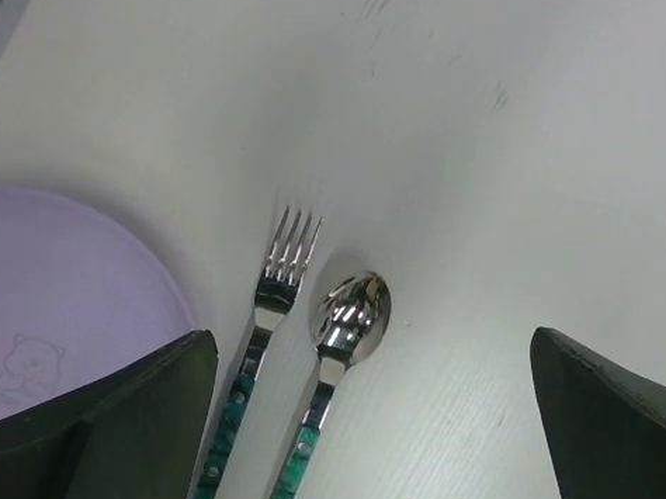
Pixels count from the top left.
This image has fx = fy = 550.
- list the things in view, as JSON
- ["fork", "spoon", "purple plate", "white surface", "gripper fingers"]
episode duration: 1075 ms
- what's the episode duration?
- The episode duration is 1075 ms.
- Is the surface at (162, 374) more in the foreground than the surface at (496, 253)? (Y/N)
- Y
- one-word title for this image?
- Cutlery
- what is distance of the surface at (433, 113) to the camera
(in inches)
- ~12.7 in
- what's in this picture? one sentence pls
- A fork and a spoon with green handles lie on a white surface next to a light purple plate, with dark gripper fingers at the lower edges.
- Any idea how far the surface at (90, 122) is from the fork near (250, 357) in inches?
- ~6.2 in
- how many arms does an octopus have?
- An octopus has eight arms.
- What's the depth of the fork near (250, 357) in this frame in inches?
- ~12.4 in
